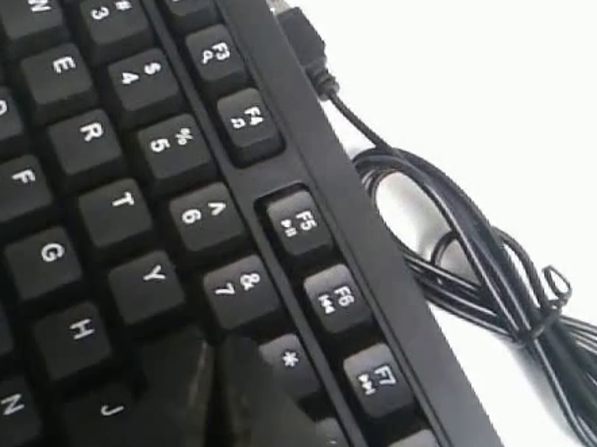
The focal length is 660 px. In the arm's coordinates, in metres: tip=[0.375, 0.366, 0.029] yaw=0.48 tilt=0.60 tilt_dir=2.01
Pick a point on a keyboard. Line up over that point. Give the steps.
Keyboard: at (19, 181)
Spot straight below the gripper: (210, 419)
Gap right in the image ≈ -0.044 m
Gap up in the image ≈ 0.052 m
Image right, in the arm's axes = (cos(yaw), sin(yaw)) = (cos(0.48), sin(0.48)) = (0.887, 0.462)
Image up, in the arm's axes = (-sin(yaw), cos(yaw)) = (-0.462, 0.887)
Move = gap right × image right + gap up × image up = -0.044 × (0.887, 0.462) + 0.052 × (-0.462, 0.887) = (-0.063, 0.026) m
Goal = tip + move = (0.375, 0.366) + (-0.063, 0.026) = (0.312, 0.392) m
Distance to move = √((-0.063)² + 0.026²) = 0.068 m
Lined up already (within 0.02 m)? 0.068 ≥ 0.02, so no
